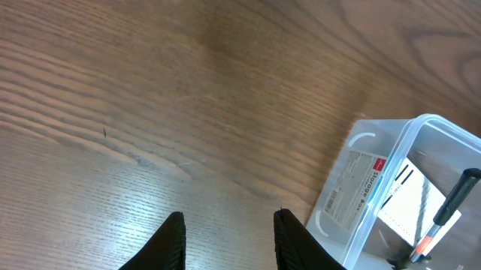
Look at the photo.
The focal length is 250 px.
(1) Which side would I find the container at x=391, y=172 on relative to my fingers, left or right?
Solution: right
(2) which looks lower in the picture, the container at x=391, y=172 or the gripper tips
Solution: the gripper tips
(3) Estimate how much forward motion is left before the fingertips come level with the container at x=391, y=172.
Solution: approx. 10.2 centimetres
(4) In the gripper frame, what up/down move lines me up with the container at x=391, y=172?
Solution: down by 4.7 centimetres
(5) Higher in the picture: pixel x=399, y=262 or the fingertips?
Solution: the fingertips
